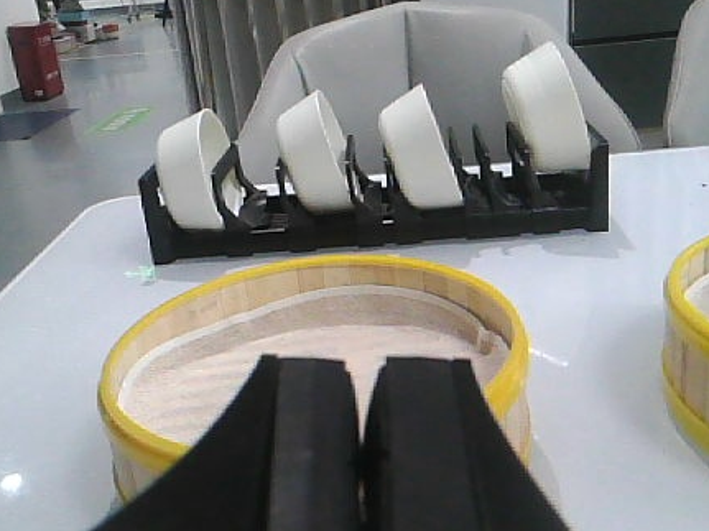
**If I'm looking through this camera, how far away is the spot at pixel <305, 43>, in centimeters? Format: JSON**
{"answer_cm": 108.3}

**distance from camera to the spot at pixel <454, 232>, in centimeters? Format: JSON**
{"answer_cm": 70.2}

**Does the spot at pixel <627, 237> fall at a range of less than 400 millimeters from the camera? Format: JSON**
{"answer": false}

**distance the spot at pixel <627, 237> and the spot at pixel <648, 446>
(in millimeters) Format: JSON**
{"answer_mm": 294}

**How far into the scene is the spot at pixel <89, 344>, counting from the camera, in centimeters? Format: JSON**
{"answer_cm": 59.3}

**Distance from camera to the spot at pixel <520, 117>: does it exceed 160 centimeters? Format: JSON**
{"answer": false}

